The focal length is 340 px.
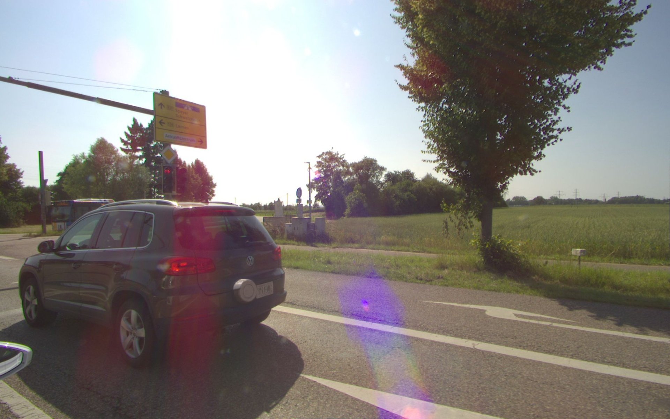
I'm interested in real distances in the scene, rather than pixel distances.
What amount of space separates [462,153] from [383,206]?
133 feet

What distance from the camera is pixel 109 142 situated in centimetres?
4563

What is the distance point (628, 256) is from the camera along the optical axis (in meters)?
11.9

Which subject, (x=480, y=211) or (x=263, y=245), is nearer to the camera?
(x=263, y=245)

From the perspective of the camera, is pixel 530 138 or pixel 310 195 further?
pixel 310 195

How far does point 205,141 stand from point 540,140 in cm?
1396

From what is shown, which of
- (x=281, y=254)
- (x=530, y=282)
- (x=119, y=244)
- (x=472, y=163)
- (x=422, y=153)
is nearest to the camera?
(x=119, y=244)

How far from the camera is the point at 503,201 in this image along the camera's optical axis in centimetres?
890

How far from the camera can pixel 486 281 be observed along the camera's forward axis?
768 centimetres

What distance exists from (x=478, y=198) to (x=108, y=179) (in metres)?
47.8

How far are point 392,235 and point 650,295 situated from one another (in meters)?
11.3

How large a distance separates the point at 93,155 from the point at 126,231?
49.0 metres

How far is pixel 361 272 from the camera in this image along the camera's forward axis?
905cm

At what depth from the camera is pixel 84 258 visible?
3.93 m

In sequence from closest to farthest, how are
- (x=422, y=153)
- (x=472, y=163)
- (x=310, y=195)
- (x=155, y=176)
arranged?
(x=472, y=163) < (x=422, y=153) < (x=310, y=195) < (x=155, y=176)

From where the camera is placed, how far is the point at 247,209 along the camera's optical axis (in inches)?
172

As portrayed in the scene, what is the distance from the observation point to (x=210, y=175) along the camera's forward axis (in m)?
78.4

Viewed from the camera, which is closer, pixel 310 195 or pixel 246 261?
pixel 246 261

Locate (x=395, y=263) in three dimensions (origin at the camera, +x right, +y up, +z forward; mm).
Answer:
(1795, -1362, 10276)

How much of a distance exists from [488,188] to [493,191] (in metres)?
0.18

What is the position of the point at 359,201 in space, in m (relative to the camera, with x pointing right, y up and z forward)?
(3.21, 1.75, 44.96)

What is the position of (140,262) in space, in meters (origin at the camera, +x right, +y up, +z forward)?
(-2.00, -0.45, 3.50)

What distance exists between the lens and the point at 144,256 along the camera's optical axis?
3.44 meters
